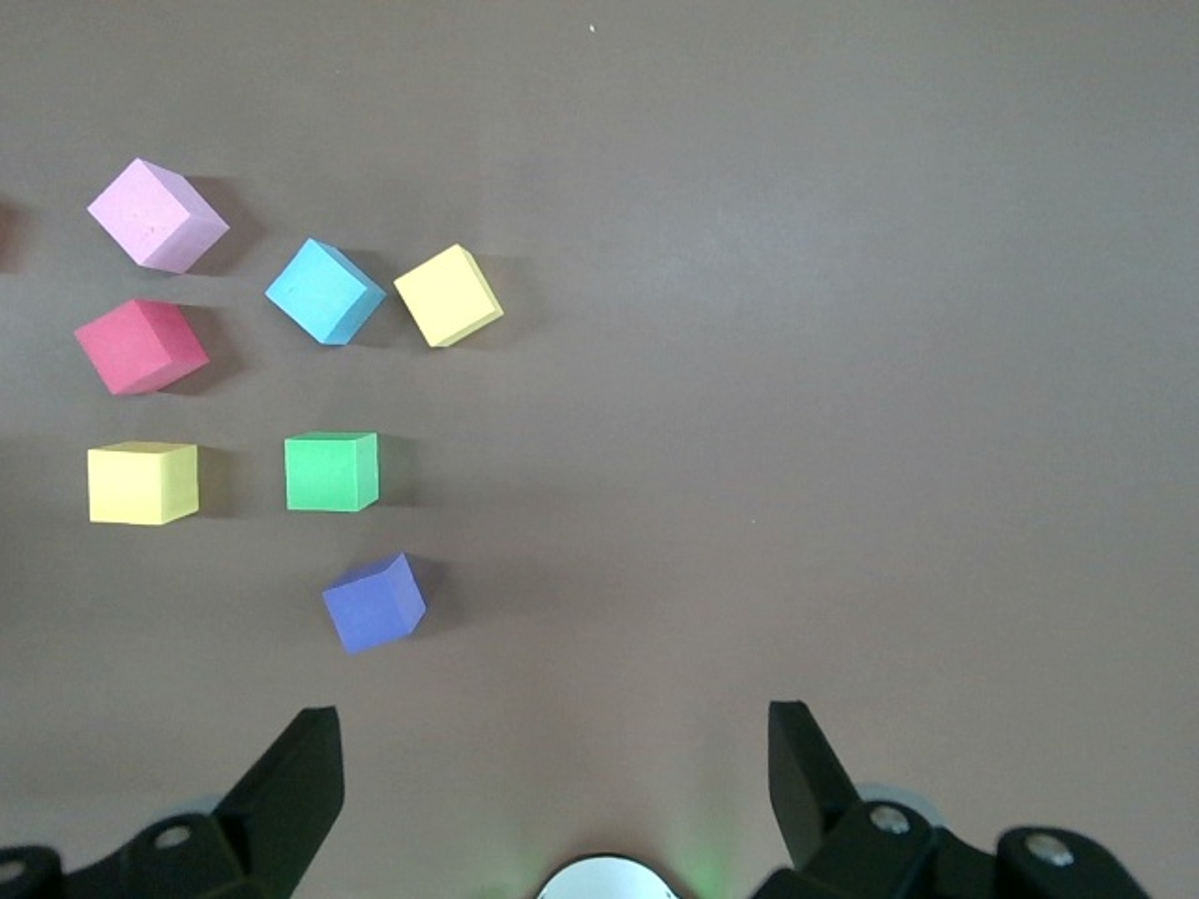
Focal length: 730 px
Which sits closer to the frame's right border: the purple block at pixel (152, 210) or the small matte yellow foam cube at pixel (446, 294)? The small matte yellow foam cube.
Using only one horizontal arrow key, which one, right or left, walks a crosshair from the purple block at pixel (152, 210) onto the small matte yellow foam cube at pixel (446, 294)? Right.
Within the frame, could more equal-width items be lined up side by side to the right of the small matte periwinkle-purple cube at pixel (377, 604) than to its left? Yes.
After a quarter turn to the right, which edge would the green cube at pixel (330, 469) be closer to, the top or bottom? Top.
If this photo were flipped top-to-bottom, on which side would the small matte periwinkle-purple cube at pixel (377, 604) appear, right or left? Left.
